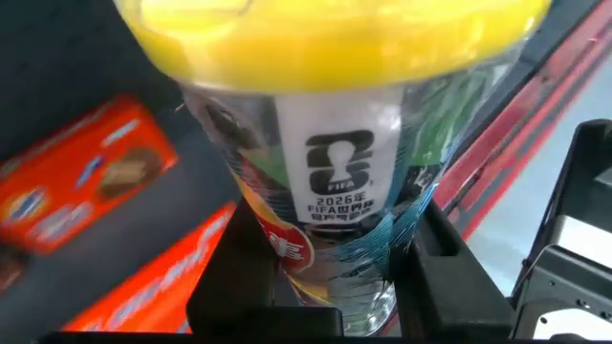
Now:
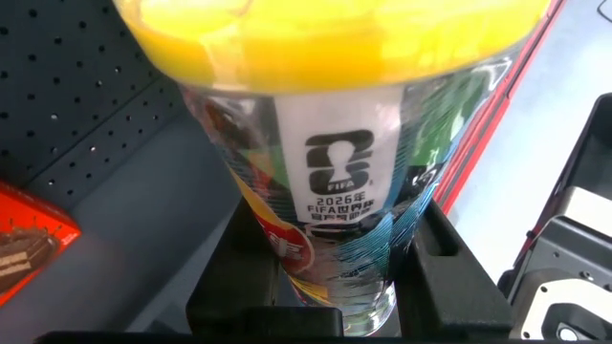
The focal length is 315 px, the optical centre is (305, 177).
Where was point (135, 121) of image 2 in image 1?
hidden
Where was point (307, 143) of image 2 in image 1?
on the gripper
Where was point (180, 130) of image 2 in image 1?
hidden
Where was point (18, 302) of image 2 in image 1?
[135, 195]
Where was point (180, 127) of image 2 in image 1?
hidden
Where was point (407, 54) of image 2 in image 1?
on the gripper
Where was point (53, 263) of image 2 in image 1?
[159, 173]
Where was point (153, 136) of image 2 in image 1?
hidden
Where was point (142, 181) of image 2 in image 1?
hidden
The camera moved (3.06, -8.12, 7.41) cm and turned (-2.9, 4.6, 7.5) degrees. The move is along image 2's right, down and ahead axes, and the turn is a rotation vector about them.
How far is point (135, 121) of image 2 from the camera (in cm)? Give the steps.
Same point in image 1: hidden, so can't triangulate
Depth ≈ 34.6 cm
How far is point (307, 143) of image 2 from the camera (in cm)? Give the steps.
Same point in image 1: it moves with the camera, so can't triangulate
Depth ≈ 4.3 cm
